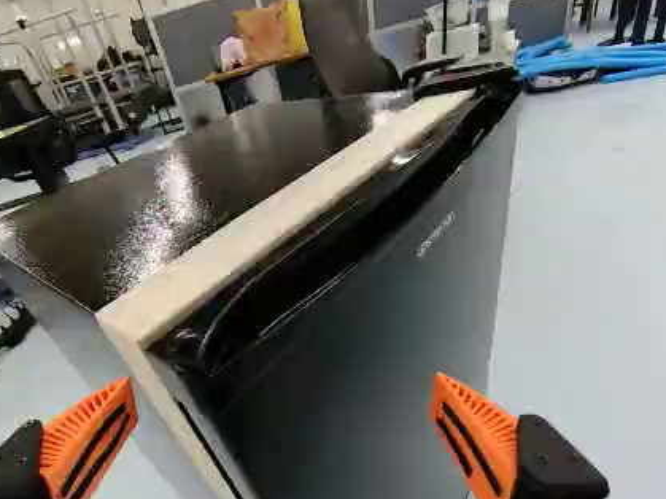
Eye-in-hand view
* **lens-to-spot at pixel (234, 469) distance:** 19 cm
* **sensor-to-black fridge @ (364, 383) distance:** 28 cm
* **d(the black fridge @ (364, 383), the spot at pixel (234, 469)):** 12 cm
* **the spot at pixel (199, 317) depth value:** 18 cm
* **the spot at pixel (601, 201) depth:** 180 cm
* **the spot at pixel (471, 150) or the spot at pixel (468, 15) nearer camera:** the spot at pixel (471, 150)
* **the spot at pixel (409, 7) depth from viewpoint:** 360 cm
